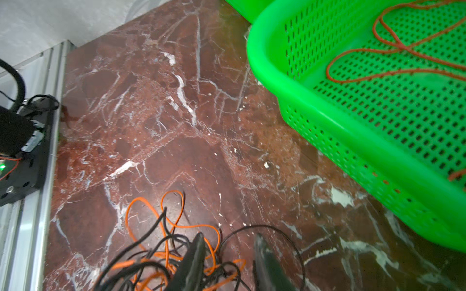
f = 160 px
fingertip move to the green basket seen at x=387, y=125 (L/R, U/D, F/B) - right by 17.5cm, then up by 2.7cm, then forward by 10.4cm
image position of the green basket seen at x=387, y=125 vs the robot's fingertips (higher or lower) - higher
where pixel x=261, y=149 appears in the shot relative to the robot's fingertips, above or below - above
